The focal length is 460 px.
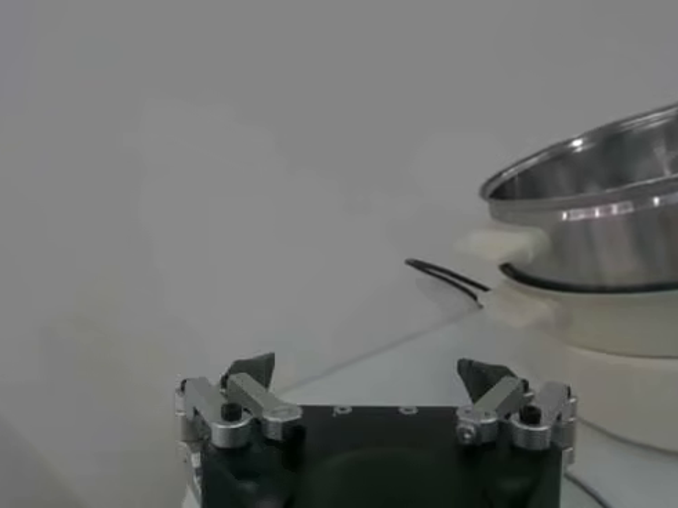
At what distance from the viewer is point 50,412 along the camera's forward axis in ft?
1.922

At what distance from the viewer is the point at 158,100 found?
1.802 ft

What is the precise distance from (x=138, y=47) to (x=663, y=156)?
59.6 cm

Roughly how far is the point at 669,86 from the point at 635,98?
57mm

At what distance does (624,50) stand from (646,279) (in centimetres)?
50.6

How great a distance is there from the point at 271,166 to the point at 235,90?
3.99 inches

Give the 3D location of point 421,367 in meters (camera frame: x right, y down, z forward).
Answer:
(0.116, 0.159, 0.631)

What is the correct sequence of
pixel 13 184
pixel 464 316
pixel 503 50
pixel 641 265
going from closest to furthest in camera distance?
pixel 641 265, pixel 13 184, pixel 503 50, pixel 464 316

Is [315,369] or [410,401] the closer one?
[410,401]

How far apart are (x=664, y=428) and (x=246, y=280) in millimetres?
474

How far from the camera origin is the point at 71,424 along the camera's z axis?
59.6 cm

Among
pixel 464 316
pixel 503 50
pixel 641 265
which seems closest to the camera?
pixel 641 265

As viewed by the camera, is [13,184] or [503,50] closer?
[13,184]

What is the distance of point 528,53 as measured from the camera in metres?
0.634

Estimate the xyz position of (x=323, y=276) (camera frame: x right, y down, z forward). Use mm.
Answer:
(-21, 32, 640)

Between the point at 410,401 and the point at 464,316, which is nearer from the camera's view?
the point at 410,401

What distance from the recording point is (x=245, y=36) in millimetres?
558

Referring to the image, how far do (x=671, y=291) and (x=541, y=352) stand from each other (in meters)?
0.139

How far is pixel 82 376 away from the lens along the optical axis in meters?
0.587

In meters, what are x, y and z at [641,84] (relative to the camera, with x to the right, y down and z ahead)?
(0.445, -0.248, 0.666)

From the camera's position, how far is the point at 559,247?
34.5 centimetres

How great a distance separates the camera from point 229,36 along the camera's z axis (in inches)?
21.83

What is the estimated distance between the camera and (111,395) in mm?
603
